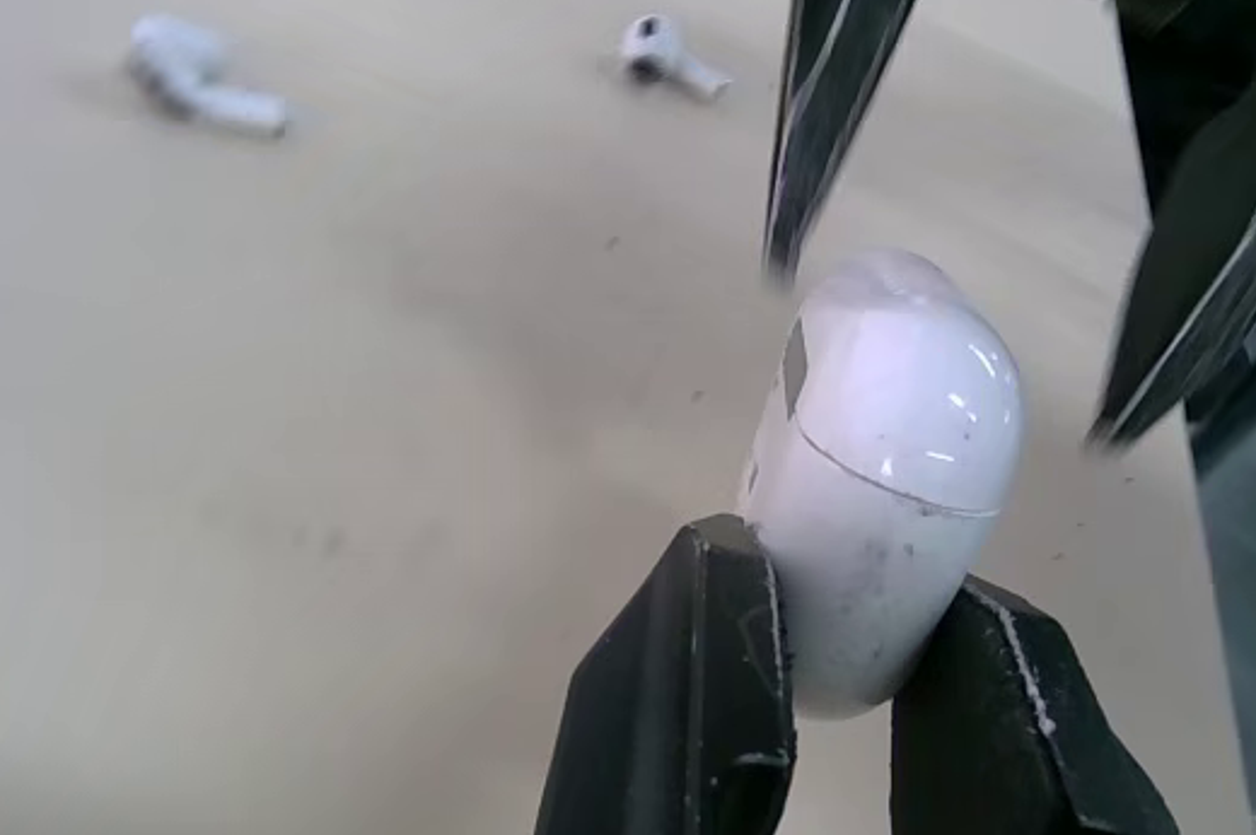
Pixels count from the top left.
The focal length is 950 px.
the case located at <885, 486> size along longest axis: 41 mm.
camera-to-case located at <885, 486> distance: 75 mm.
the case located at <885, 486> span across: 22 mm.
